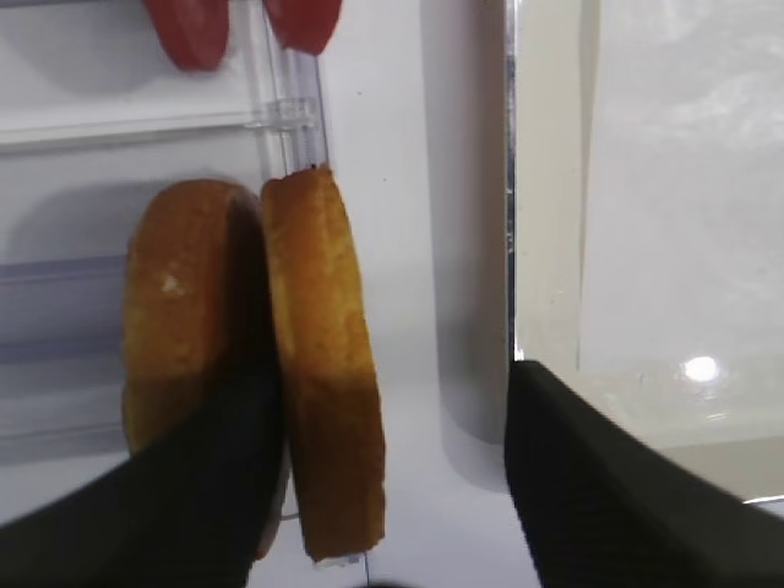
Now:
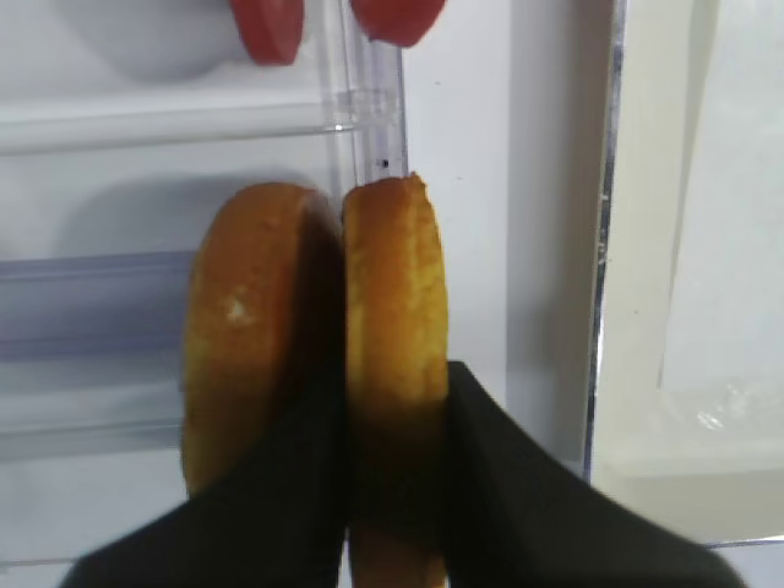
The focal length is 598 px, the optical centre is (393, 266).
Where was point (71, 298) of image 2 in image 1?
[14, 305]
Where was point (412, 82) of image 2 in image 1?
[334, 92]
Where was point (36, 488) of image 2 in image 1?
out of view
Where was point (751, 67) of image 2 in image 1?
[634, 75]
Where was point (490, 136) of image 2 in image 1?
[409, 141]
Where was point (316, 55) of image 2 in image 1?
[245, 68]
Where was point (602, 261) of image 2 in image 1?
[511, 250]
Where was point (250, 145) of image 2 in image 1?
[185, 152]
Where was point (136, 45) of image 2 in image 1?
[74, 62]
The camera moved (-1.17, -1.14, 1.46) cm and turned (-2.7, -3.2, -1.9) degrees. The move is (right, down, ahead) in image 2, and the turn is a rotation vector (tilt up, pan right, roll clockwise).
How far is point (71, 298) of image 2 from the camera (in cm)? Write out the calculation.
In image 1: (14, 305)
Lens distortion: small
Without the rotation = (14, 305) rotated by (2.7, 3.2, 1.9) degrees = (59, 264)
Parallax in y = 264 − 298 = -34 px
Pixels from centre = 264 − 266 = -2 px
Depth = (focal length × move down − pixels from centre × move ahead) ÷ parallax = (598 × (-1.14) − (-2) × 1.46) ÷ (-34) = (-681.72 − (-2.92)) ÷ (-34) = -678.8 ÷ (-34) = 20.0 cm
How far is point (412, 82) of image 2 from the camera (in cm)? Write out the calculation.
In image 1: (334, 92)
Lens distortion: small
Without the rotation = (334, 92) rotated by (2.7, 3.2, 1.9) degrees = (373, 60)
Parallax in x = 373 − 412 = -39 px
Pixels from centre = 373 − 393 = -20 px
Depth = (focal length × move right − pixels from centre × move ahead) ÷ parallax = (598 × (-1.17) − (-20) × 1.46) ÷ (-39) = (-699.66 − (-29.2)) ÷ (-39) = -670.46 ÷ (-39) = 17.2 cm
